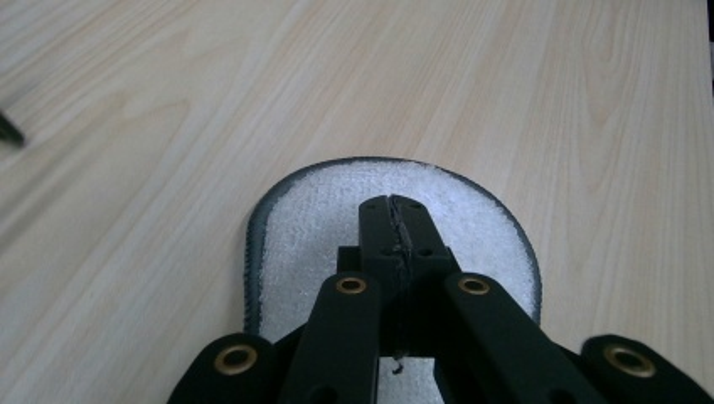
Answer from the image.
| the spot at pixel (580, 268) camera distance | 14.8 centimetres |
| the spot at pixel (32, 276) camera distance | 10.7 centimetres |
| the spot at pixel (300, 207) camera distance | 12.9 centimetres |
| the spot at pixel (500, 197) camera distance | 15.4 centimetres |
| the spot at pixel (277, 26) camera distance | 16.8 centimetres |
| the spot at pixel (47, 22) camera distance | 14.4 centimetres |
